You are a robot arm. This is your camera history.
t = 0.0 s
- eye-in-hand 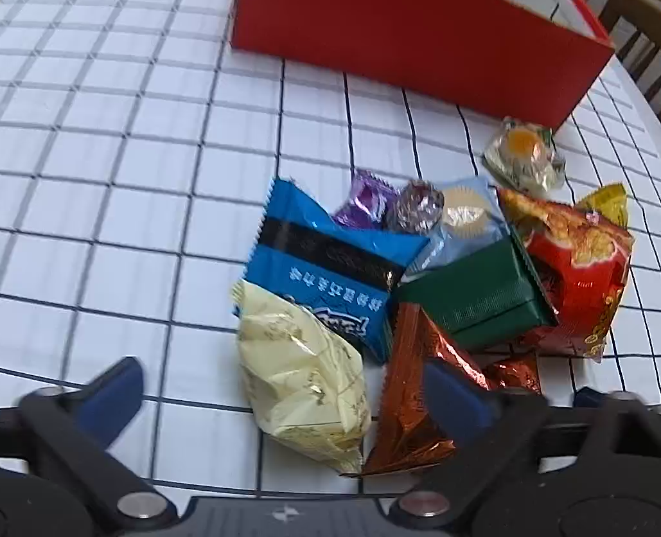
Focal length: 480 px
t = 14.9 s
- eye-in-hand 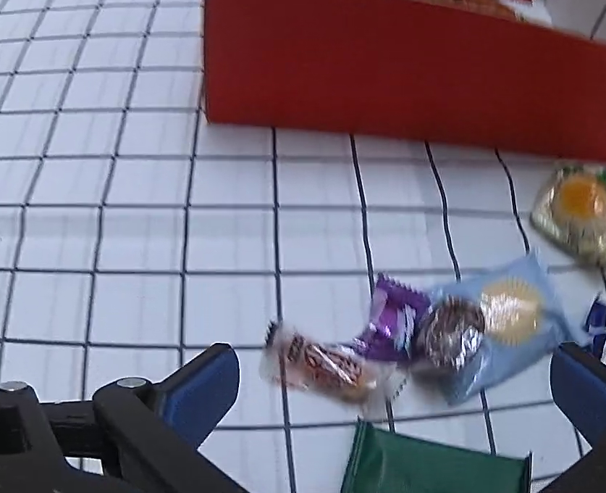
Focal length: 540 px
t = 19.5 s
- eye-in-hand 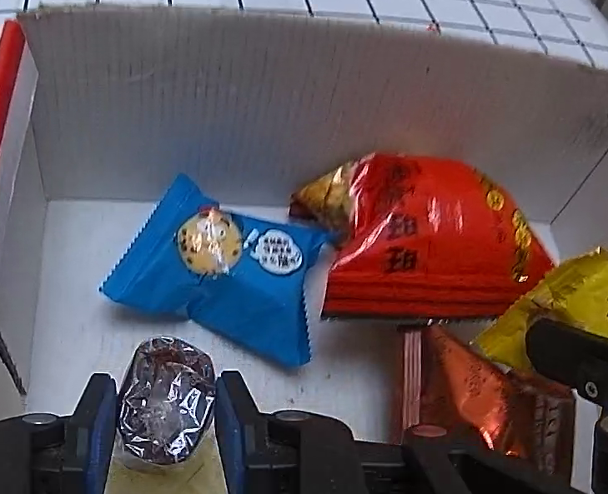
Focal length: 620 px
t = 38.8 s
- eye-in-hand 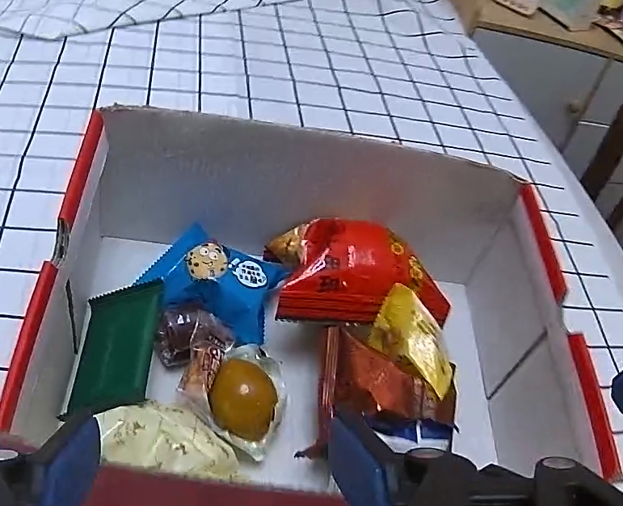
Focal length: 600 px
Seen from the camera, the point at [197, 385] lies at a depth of 312mm.
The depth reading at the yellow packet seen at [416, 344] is 332mm.
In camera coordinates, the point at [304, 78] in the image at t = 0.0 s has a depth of 329mm.
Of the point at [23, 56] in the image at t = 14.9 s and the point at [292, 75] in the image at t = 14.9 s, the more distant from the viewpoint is the point at [23, 56] in the image at t = 14.9 s.
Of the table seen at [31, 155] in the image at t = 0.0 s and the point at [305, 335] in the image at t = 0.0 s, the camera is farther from the table seen at [31, 155] in the image at t = 0.0 s.
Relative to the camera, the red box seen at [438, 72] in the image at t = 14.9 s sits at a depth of 269mm.
